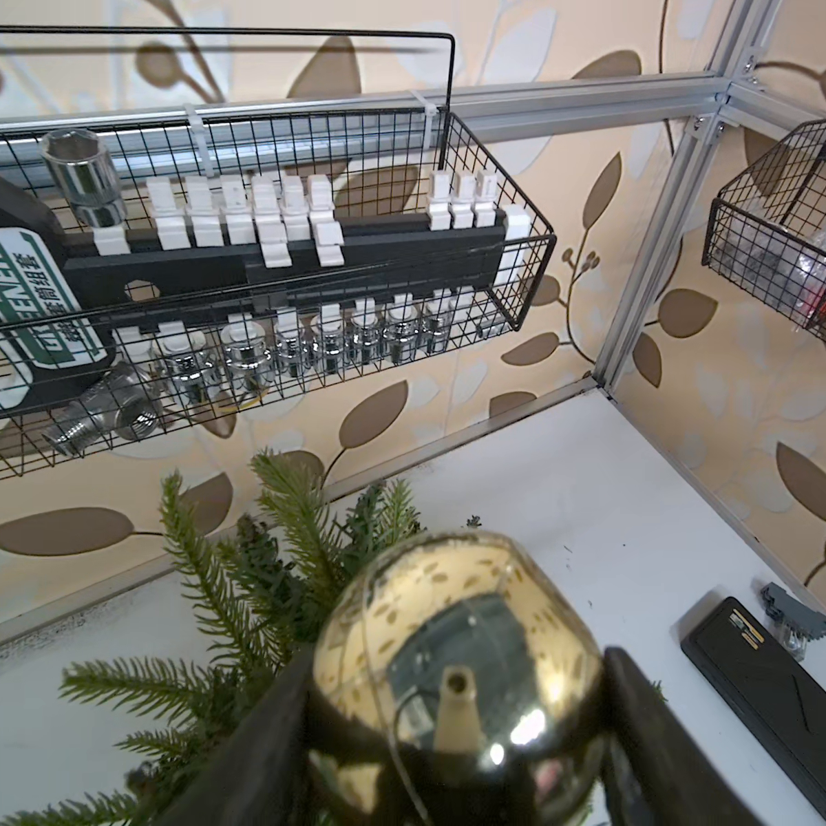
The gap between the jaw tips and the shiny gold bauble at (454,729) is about 0.029 m.
